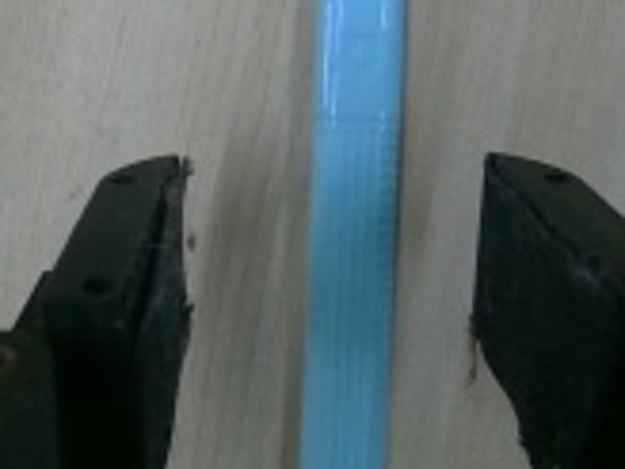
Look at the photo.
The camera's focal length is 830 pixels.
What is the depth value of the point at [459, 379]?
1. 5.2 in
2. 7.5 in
1

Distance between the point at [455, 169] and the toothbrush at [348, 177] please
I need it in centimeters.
1.7 cm

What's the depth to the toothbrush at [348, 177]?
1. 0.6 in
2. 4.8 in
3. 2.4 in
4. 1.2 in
2

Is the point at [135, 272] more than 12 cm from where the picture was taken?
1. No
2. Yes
1

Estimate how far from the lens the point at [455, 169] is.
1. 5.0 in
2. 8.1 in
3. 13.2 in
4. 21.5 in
1

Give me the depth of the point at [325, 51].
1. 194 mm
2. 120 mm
2

